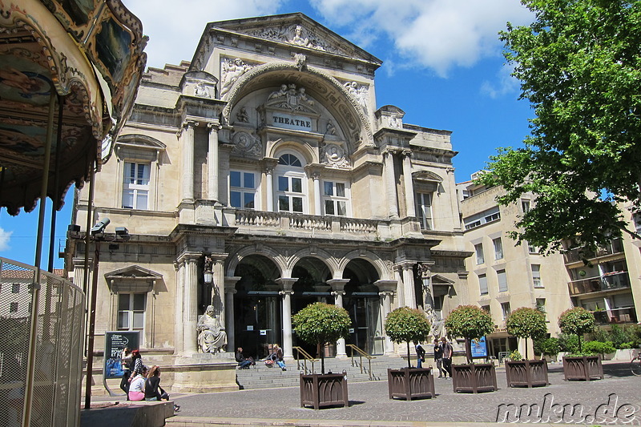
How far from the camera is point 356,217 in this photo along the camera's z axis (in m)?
29.7

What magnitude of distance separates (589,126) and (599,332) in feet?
88.2

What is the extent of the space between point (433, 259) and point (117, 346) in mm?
16135

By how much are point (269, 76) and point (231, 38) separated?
2541 mm

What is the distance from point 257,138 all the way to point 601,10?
15.8 meters

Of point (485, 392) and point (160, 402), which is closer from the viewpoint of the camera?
point (160, 402)

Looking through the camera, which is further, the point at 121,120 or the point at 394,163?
the point at 394,163

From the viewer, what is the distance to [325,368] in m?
23.6

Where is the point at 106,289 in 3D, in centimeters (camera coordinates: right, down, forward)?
(-850, 303, 2266)

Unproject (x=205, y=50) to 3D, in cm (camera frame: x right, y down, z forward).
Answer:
(-569, -805, 2816)

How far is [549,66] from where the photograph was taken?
21938 mm

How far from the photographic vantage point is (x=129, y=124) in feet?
81.6

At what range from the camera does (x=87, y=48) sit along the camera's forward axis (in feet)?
25.0

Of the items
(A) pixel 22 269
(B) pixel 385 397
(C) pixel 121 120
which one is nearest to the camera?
(A) pixel 22 269

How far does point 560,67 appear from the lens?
70.5 feet

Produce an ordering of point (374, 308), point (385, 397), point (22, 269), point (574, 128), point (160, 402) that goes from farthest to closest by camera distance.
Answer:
1. point (374, 308)
2. point (574, 128)
3. point (385, 397)
4. point (160, 402)
5. point (22, 269)

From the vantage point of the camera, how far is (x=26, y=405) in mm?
6195

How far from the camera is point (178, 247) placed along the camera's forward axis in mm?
24000

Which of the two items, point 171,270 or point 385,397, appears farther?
point 171,270

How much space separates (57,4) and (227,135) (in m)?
19.9

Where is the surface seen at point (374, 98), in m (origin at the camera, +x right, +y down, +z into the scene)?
(2.91, -6.21, 30.62)

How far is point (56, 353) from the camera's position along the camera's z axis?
7.33 m

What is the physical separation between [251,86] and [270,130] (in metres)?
2.40
